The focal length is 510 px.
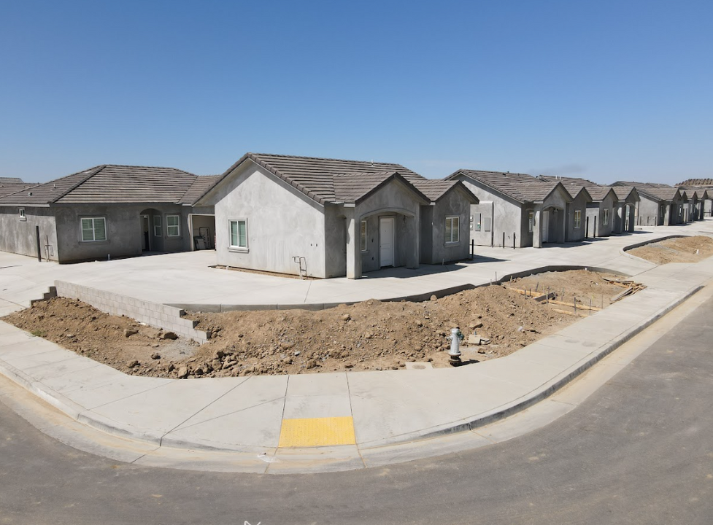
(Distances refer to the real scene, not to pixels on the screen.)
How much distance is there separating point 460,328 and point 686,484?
7.27 meters

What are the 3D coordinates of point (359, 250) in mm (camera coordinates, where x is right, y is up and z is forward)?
(100, 411, 17562)

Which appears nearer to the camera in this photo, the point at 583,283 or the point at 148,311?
the point at 148,311

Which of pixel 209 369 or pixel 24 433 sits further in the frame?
pixel 209 369

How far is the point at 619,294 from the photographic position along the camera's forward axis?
58.5 ft

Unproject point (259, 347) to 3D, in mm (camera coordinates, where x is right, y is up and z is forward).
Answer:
(-2102, -1841, 11141)

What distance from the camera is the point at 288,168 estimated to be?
62.5ft

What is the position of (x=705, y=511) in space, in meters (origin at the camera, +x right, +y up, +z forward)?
(3.58, -2.56, 5.28)

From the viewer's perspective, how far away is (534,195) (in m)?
30.4

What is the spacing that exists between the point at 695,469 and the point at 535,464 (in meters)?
1.85

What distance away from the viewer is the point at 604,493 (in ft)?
18.6

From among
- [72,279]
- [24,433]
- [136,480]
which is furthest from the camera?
[72,279]

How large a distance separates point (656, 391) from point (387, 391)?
15.3 feet

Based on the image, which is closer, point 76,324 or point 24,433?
point 24,433

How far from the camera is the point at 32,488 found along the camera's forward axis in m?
5.92

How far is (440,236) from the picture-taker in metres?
21.7

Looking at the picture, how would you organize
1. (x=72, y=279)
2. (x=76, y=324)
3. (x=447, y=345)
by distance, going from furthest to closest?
(x=72, y=279) > (x=76, y=324) > (x=447, y=345)

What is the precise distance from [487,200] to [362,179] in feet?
48.4

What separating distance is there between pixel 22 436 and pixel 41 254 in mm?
20495

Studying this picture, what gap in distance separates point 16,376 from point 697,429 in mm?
11617

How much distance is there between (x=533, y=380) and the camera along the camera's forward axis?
920 centimetres

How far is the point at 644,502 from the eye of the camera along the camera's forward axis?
5488mm

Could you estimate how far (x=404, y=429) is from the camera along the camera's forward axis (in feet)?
23.9
